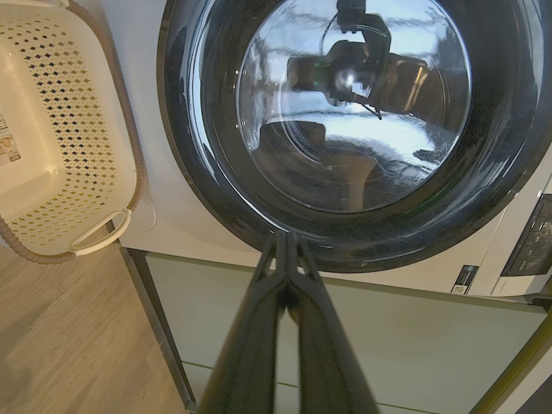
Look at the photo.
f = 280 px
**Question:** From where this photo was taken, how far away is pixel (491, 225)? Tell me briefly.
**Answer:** Maybe 385 mm.

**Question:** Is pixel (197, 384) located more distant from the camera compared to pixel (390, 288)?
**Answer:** Yes.

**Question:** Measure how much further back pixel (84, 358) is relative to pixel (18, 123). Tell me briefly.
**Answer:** Around 176 mm deeper.

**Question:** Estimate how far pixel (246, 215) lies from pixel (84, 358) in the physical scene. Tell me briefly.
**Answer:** Around 488 mm, point to point.

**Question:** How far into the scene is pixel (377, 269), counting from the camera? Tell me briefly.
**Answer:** Looks like 428 mm.

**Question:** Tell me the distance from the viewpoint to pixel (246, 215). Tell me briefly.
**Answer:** Roughly 447 mm from the viewpoint.

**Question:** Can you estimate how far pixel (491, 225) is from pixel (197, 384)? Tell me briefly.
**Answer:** Best guess: 916 mm.

